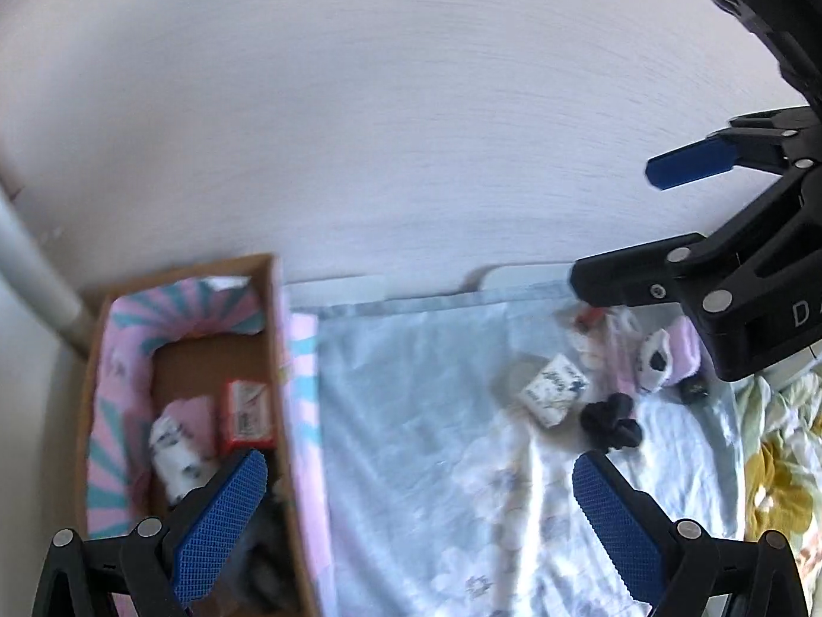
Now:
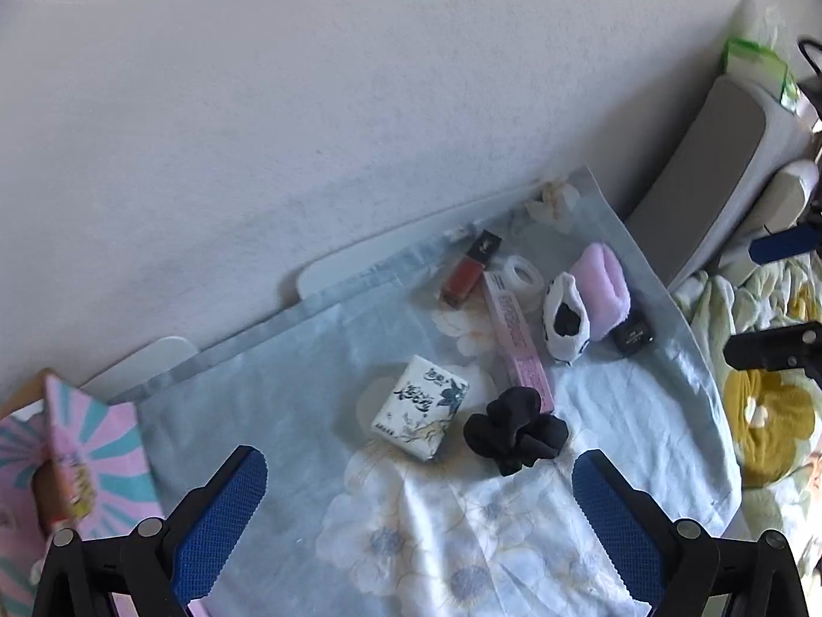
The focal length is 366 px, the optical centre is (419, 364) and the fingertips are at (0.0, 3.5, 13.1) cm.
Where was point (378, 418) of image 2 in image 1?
[529, 386]
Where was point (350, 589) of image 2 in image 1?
[468, 512]
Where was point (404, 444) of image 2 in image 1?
[541, 409]
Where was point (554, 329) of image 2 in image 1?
[649, 364]
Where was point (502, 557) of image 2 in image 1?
[580, 516]
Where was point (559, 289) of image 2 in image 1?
[656, 339]
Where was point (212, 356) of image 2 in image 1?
[397, 306]
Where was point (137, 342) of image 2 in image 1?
[349, 269]
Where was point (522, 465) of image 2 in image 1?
[612, 447]
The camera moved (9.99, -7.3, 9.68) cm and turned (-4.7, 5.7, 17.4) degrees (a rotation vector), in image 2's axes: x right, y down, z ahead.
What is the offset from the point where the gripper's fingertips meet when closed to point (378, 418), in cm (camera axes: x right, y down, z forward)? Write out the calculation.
Same point in image 1: (529, 386)
Lens distortion: small
Without the rotation = (529, 386) rotated by (4.7, -5.7, -17.4) degrees = (488, 328)
Shift in x = 488 - 378 = 110 px
Pixels from centre = 488 - 419 = 69 px
Depth = (focal length × move right - pixels from centre × move ahead) / shift = (366 × 9.99 - 69 × 9.68) / 110 = (3656.34 - 667.92) / 110 = 2988.42 / 110 = 27.2 cm
Right of the camera = (x - centre x) × depth / focal length = (378 - 419) × 27.2 / 366 = -3.0 cm
Down from the camera = (y - centre y) × depth / focal length = (418 - 364) × 27.2 / 366 = 4.0 cm
Offset = (right, down, depth) - fingertips = (-3.0, 4.0, 27.2) - (0.0, 3.5, 13.1) = (-3.0, 0.5, 14.1) cm
If I closed now, would that point be between the fingertips? no
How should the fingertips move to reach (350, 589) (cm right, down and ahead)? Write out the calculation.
Same point in image 1: (468, 512)
Lens distortion: too large to triangulate
Depth ≈ 23.2 cm
Right of the camera ≈ -5.2 cm
Down from the camera ≈ 16.8 cm
Offset = (right, down, depth) - fingertips = (-5.2, 16.8, 23.2) - (0.0, 3.5, 13.1) = (-5.2, 13.3, 10.1) cm
If I closed now, would that point be between the fingertips? no
